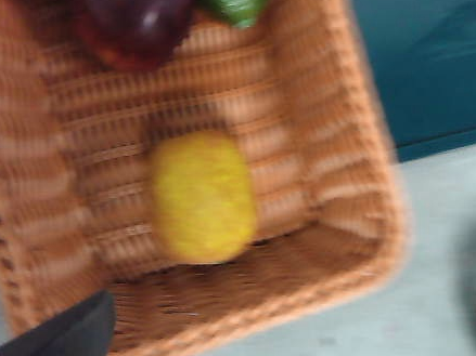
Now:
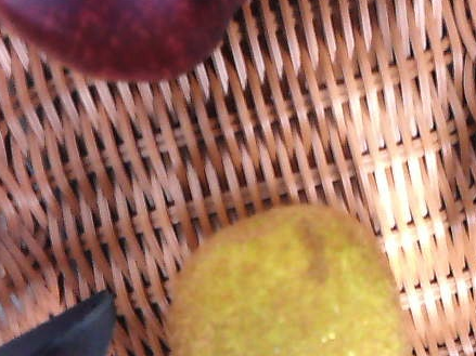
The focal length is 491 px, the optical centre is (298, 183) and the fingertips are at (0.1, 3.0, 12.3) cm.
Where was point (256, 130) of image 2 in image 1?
[178, 110]
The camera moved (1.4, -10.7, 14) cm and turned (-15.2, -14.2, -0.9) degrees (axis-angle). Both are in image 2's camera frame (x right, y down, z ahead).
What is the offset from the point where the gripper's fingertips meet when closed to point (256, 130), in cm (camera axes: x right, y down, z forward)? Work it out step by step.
In image 1: (178, 110)
Lens distortion: small
Corrected for the turn = (178, 110) rotated by (15.2, 14.2, 0.9) degrees = (301, -29)
Disparity in y = -29 - 130 = -159 px
Pixels from centre = -29 - 183 = -212 px
Depth = (focal length · move down - pixels from centre · move ahead) / disparity = (491 · (-10.7) - (-212) · 14) / (-159) = (-5253.7 - (-2968)) / (-159) = -2285.7 / (-159) = 14.4 cm
Right of the camera = (x - centre x) · depth / focal length = (256 - 298) · 14.4 / 491 = -1.2 cm
Down from the camera = (y - centre y) · depth / focal length = (130 - 183) · 14.4 / 491 = -1.6 cm
From the fingertips = (right, down, depth) - fingertips = (-1.2, -1.6, 14.4) - (0.1, 3.0, 12.3) = (-1.3, -4.6, 2.1) cm
Would closing now pinch that exact spot? no
